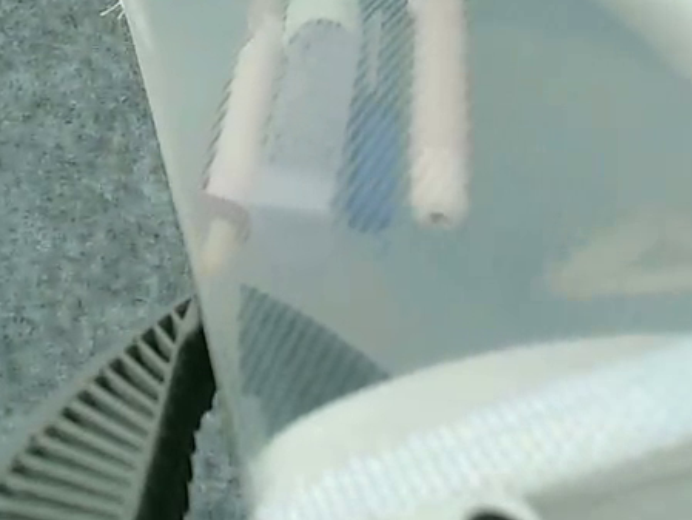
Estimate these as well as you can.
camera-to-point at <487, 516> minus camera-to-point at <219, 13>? -0.098 metres
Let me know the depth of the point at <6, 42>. 0.209 metres
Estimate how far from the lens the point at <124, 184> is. 0.218 metres
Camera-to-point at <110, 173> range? 0.217 metres
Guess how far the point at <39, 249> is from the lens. 0.219 metres
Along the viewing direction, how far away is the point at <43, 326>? 0.224 metres
